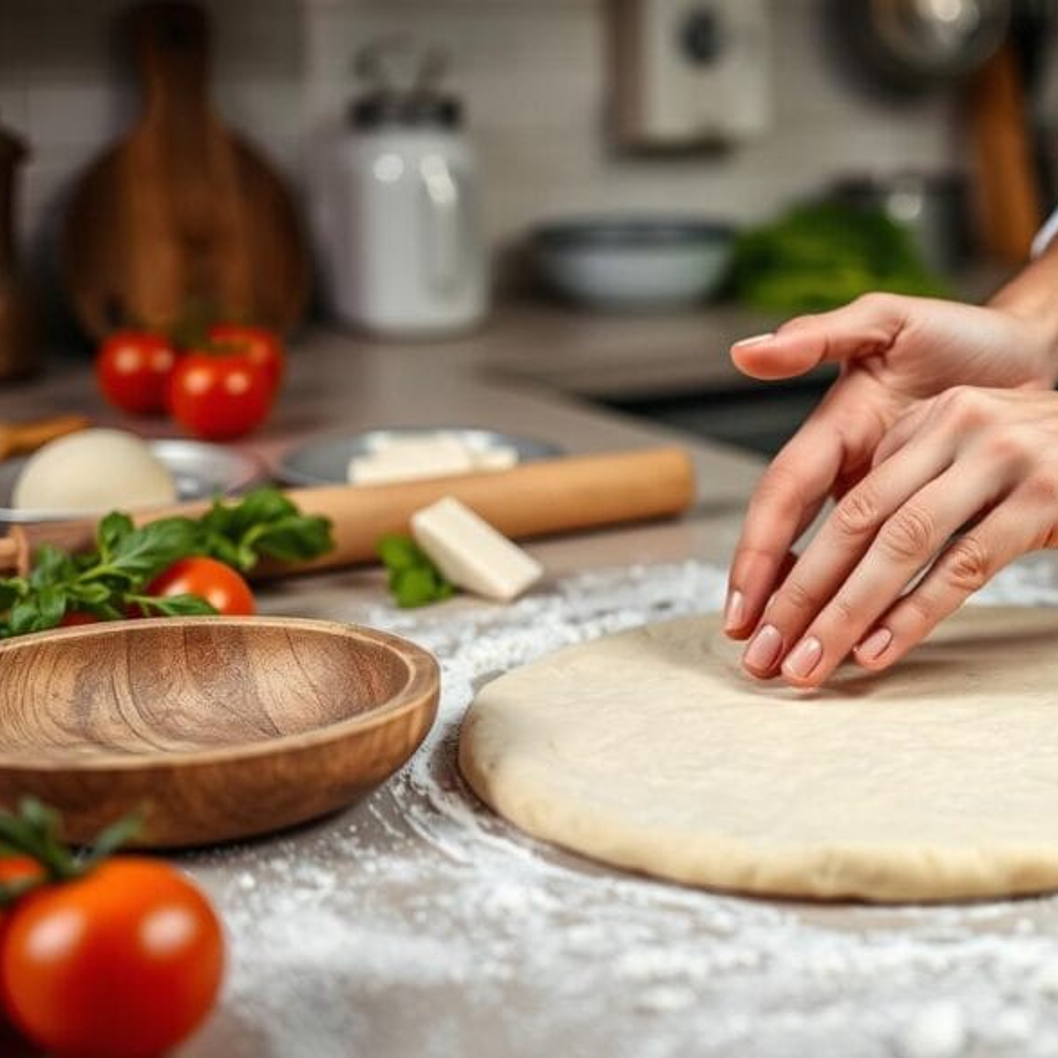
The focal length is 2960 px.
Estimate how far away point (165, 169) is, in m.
2.091
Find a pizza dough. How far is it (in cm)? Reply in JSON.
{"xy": [905, 755], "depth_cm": 122.4}
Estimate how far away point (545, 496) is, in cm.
154.1
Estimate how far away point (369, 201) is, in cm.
213.5
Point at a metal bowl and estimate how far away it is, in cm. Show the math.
Location: (362, 442)
Edge pixels: (281, 460), (557, 445)
Span in pixels = sqrt((557 - 281)^2 + (460 - 445)^2) = 276 px
Physical span: about 15.5 cm
Distance from the camera = focal length * physical span / span in pixels = 2960 * 15.5 / 276 = 166.2 cm
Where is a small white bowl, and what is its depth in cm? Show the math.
Location: (632, 261)
Edge pixels: (534, 259), (729, 261)
Span in pixels = sqrt((729 - 534)^2 + (261 - 259)^2) = 195 px
Physical span: about 15.0 cm
Distance from the camera = focal length * physical span / span in pixels = 2960 * 15.0 / 195 = 227.7 cm
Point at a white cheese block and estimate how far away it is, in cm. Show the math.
Location: (424, 458)
Edge pixels: (349, 463), (514, 453)
Span in pixels = sqrt((514 - 349)^2 + (463 - 453)^2) = 165 px
Physical span: about 8.8 cm
Distance from the camera = focal length * physical span / span in pixels = 2960 * 8.8 / 165 = 157.9 cm
